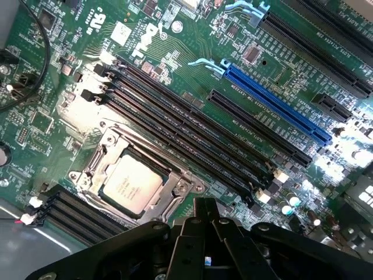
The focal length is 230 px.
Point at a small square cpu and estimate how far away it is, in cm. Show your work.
Pixel: (131, 185)
Edges: (112, 172), (152, 198)
Span in pixels = sqrt((152 - 112)**2 + (198 - 172)**2) = 48 px
Physical span ~ 3.8 cm
Depth = focal length * physical span / span in pixels = 230 * 3.8 / 48 = 18.2 cm
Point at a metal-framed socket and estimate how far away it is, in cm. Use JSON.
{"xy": [93, 169], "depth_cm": 18.9}
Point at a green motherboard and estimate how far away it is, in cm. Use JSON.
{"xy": [175, 58], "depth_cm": 16.6}
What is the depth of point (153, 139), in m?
0.182
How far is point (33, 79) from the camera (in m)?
0.177
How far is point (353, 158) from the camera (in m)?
0.172
